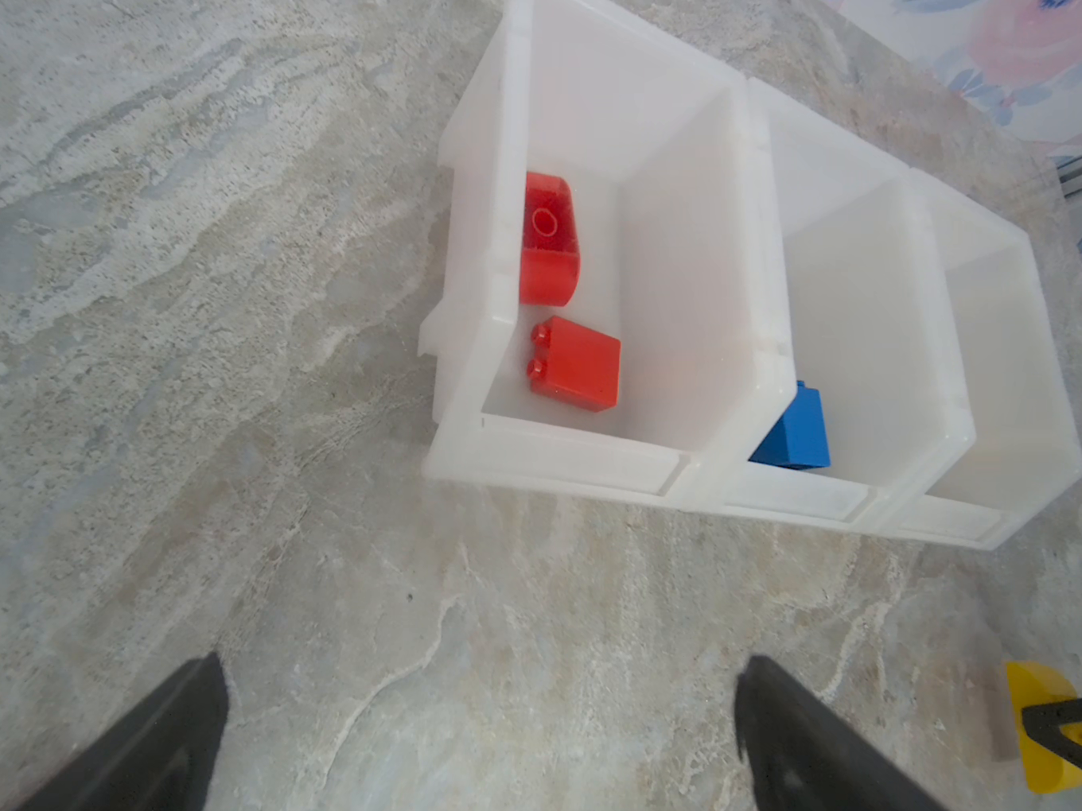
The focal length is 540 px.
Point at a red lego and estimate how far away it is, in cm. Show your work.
Position in the image: (574, 369)
Edge pixels: (535, 350), (618, 378)
Apparent span = sqrt((618 - 535)^2 + (378 - 350)^2) = 88 px
Physical span: about 4.2 cm
Distance = focal length * physical span / apparent span = 540 * 4.2 / 88 = 25.8 cm
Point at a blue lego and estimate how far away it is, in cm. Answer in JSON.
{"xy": [791, 448], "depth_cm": 26.6}
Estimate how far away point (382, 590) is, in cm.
20.6
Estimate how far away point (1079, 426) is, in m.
0.48
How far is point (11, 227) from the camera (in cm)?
18.3
